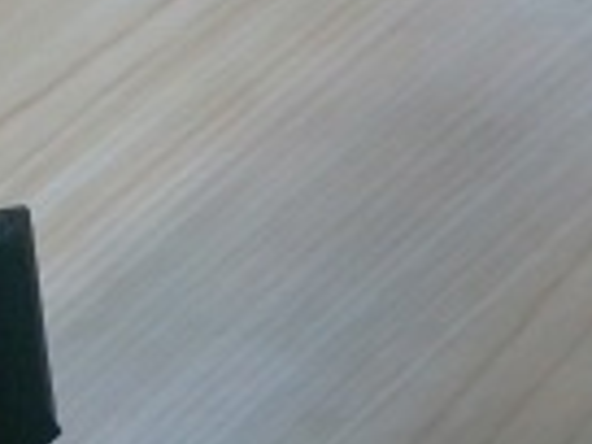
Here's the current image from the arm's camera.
Looking through the camera, the surface at <28, 6> is about 7.5 inches away.
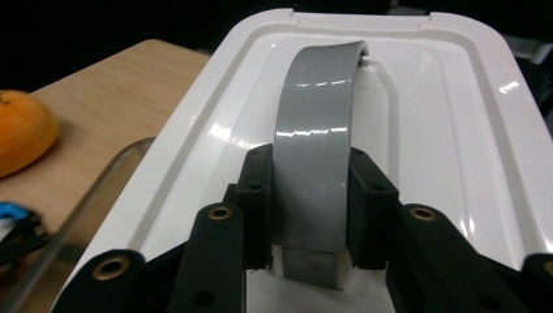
Looking through the camera, the surface at <466, 120> is about 5.9 inches away.
